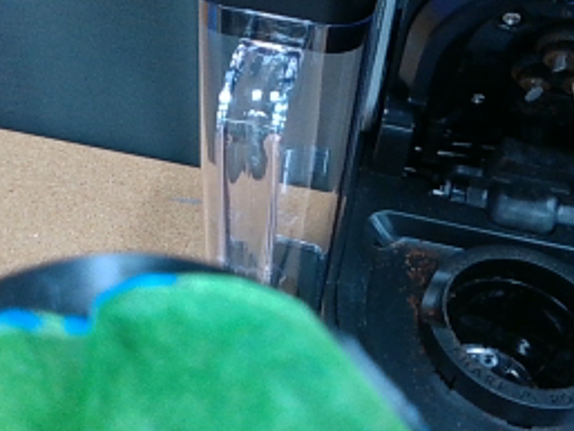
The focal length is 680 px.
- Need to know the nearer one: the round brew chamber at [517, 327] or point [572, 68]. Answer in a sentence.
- The nearer one is point [572, 68].
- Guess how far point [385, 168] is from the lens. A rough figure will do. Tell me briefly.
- 24 centimetres.
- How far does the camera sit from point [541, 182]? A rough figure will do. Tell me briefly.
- Maybe 22 centimetres.
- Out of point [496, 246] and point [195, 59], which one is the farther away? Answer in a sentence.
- I'd go with point [195, 59].
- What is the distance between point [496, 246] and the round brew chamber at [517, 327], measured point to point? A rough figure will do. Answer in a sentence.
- My estimate is 3 centimetres.
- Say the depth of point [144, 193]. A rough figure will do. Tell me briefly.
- Looks like 61 centimetres.
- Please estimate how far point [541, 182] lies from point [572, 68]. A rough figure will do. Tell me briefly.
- About 4 centimetres, straight-line.
